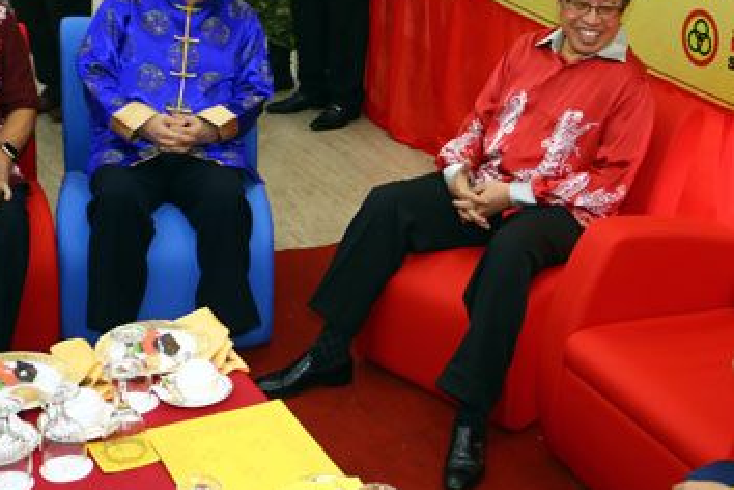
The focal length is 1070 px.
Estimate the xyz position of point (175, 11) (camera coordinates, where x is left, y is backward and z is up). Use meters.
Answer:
(0.53, -3.00, 0.64)

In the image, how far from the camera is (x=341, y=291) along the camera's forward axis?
2794mm

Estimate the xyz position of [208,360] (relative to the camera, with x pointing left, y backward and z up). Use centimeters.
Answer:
(31, -218, -23)

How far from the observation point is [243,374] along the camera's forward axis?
7.25 feet

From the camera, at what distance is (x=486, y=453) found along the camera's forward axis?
2592mm

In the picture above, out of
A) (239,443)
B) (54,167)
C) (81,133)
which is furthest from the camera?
(54,167)

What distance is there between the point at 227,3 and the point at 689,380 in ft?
5.47

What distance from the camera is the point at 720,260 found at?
8.23ft

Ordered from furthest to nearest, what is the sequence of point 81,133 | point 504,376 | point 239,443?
point 81,133, point 504,376, point 239,443

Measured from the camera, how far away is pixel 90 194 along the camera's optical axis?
2.94 meters

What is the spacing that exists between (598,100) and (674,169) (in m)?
0.35

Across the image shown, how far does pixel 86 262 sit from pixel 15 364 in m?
0.73

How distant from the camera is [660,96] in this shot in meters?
2.97

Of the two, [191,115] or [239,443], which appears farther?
[191,115]

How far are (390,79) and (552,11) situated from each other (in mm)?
1289

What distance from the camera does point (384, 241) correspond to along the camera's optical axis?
109 inches

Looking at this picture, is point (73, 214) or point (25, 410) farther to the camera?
point (73, 214)

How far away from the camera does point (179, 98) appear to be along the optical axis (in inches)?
118

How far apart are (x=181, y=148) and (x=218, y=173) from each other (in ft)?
0.41

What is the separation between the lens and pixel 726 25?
9.33 ft

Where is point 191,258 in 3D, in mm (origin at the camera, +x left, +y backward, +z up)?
(454, -2847, -34)

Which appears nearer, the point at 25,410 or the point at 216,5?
the point at 25,410

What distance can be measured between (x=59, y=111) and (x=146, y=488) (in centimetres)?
312
